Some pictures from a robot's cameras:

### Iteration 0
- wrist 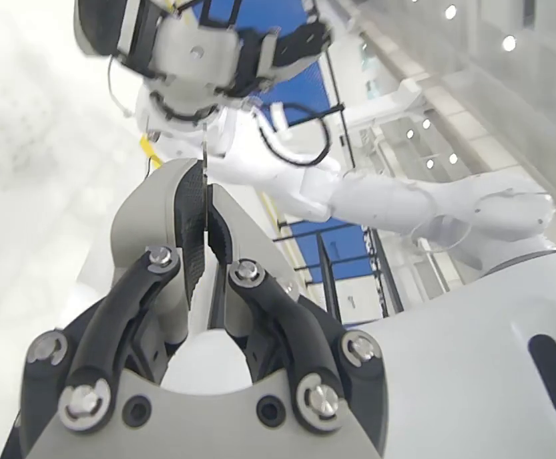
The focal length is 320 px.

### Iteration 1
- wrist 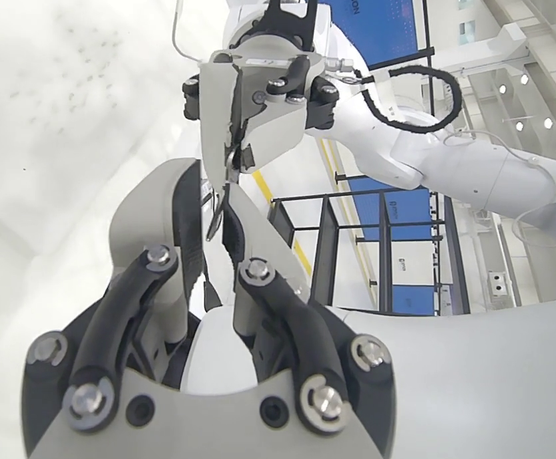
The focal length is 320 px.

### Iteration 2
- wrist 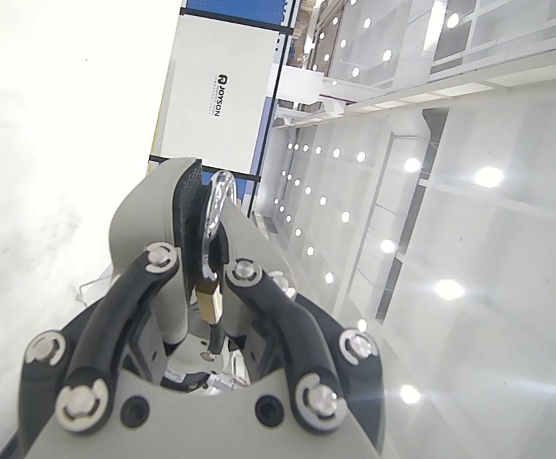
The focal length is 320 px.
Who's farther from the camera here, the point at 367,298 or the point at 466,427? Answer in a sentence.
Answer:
The point at 367,298 is the more distant one.
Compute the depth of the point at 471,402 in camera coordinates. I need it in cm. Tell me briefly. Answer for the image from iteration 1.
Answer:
About 34.6 centimetres from the camera.
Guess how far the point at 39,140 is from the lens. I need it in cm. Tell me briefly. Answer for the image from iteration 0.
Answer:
Looks like 28.8 centimetres.
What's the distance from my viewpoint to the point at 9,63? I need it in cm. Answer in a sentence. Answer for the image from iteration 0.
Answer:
That's 25.8 centimetres.
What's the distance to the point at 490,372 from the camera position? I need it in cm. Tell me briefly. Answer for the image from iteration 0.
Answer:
36.6 centimetres or so.
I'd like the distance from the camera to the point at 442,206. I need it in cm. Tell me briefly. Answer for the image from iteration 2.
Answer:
Looks like 810.2 centimetres.
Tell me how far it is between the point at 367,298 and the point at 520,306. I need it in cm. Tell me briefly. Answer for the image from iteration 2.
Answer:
Best guess: 350.5 centimetres.
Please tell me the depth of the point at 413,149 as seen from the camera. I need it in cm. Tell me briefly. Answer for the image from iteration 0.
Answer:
Close to 612.0 centimetres.
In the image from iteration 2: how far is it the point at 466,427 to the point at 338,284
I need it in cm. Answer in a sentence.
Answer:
It's about 424.9 centimetres.
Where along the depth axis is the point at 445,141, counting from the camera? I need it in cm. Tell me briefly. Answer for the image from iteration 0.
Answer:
597.8 centimetres from the camera.
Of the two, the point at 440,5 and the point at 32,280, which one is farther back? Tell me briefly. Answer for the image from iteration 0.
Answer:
Probably the point at 440,5.
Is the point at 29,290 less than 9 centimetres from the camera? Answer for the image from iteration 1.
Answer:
no
